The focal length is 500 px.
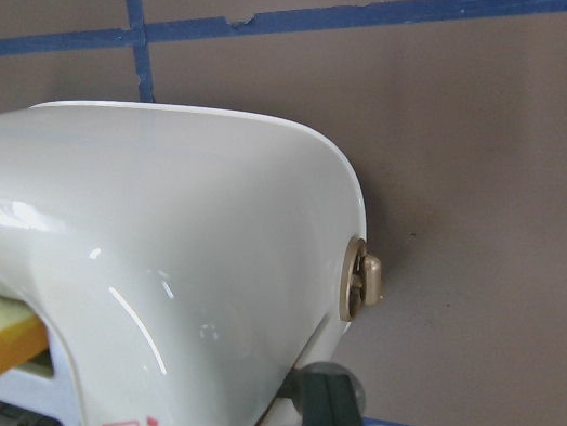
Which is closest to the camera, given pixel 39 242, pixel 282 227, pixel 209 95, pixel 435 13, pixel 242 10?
pixel 39 242

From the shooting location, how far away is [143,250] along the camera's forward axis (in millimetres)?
132

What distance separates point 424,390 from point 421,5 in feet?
0.680

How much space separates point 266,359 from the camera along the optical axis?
0.156 m

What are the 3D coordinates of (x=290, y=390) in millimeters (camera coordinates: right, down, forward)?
(2, 59, 166)

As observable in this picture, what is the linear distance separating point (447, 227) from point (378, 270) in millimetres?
49

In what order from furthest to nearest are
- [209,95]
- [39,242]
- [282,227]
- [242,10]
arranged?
[209,95] → [242,10] → [282,227] → [39,242]

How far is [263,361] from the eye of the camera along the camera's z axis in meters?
0.155

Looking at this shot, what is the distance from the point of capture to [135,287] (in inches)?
5.03

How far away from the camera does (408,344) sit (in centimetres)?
28.3

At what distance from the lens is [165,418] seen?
0.133m

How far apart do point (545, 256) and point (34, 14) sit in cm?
31.5

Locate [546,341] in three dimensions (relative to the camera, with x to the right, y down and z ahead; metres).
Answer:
(0.135, 0.066, 0.253)

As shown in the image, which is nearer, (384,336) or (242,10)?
(242,10)

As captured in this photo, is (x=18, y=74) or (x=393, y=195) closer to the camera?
(x=393, y=195)

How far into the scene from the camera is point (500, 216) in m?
0.242

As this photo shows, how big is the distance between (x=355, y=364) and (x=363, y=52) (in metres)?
0.178

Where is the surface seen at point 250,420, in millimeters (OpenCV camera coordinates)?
(-10, 61, 147)

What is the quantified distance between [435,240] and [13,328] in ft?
0.633

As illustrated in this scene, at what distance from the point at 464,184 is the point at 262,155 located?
4.21 inches

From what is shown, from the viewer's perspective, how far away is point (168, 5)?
26.8cm

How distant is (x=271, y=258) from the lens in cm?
16.7
